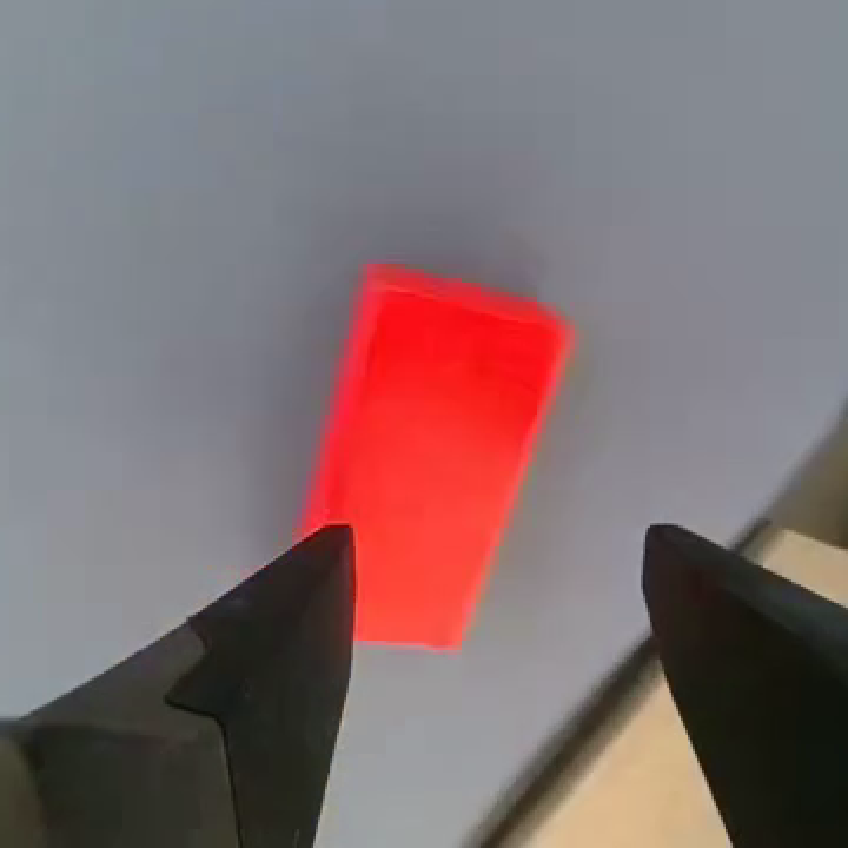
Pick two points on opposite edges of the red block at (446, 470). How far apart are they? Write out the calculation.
Physical size ≈ 3.1 cm
Edges: (320, 438), (516, 489)
Apparent size = √((516 − 320)² + (489 − 438)²) = 203 px
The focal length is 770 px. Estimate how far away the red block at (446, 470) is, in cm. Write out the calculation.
Depth = focal length × physical size / apparent size = 770 × 3.1 / 203 = 11.8 cm
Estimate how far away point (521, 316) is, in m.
0.110
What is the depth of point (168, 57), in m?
0.100
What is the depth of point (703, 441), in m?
0.143
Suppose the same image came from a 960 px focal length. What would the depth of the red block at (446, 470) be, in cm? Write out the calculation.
Depth = focal length × physical size / apparent size = 960 × 3.1 / 203 = 14.7 cm
